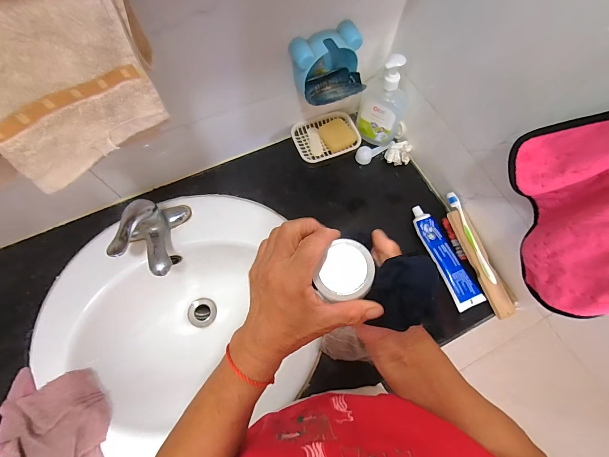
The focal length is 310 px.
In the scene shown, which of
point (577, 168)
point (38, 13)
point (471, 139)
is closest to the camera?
point (38, 13)

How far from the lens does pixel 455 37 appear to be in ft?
1.53

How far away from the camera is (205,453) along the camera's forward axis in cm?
26.8

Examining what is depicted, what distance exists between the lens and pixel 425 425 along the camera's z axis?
0.940ft

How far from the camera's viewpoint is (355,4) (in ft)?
1.75

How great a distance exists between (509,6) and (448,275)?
0.41 metres

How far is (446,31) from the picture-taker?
476 millimetres

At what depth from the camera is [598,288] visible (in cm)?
36.5

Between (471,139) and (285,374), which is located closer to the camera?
(471,139)

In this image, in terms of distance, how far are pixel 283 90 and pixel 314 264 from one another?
0.45 m

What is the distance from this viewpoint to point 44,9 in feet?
0.76

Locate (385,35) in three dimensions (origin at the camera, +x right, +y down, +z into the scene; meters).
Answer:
(0.150, -0.360, 0.577)

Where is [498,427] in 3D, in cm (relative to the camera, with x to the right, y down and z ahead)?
(18.7, 19.1, 29.7)

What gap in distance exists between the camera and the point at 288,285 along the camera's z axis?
10.14 inches

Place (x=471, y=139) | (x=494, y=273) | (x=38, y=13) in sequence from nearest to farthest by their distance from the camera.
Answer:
(x=38, y=13)
(x=471, y=139)
(x=494, y=273)

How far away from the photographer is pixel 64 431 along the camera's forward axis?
0.47 m

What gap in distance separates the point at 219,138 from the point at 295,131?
0.17m

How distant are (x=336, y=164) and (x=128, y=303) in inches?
19.65

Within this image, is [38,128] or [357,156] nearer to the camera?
[38,128]

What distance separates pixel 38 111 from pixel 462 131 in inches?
22.28

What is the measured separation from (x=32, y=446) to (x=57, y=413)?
57 mm

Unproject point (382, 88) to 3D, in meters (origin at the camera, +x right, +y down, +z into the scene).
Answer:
(0.148, -0.264, 0.584)

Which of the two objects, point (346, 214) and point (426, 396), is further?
point (346, 214)
